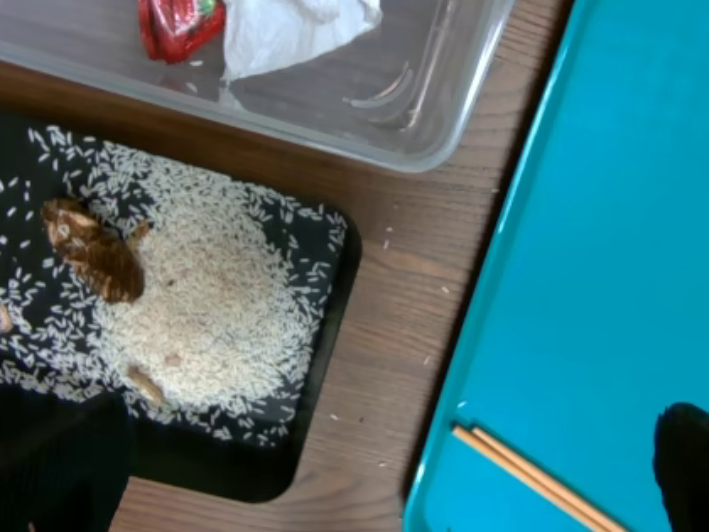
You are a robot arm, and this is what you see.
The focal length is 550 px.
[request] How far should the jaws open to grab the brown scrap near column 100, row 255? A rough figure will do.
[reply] 28 mm
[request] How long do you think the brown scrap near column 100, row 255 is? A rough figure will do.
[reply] 73 mm
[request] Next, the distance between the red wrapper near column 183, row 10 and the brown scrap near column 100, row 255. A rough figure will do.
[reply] 141 mm
